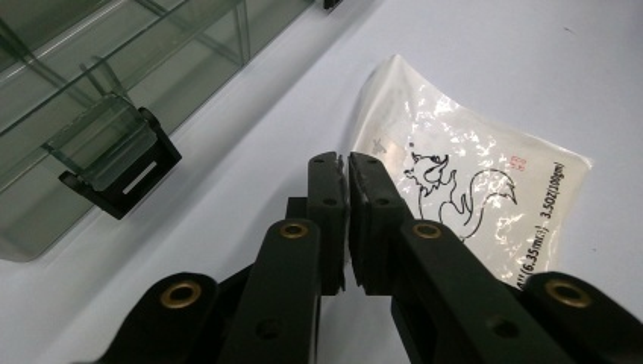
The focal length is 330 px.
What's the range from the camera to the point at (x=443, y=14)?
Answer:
Approximately 158 mm
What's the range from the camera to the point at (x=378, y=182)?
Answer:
Approximately 85 mm
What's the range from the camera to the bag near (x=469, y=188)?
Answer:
Approximately 119 mm
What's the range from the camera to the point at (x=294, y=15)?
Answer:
Approximately 142 mm
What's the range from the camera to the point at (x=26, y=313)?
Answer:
Approximately 90 mm
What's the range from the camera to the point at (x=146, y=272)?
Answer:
Approximately 97 mm
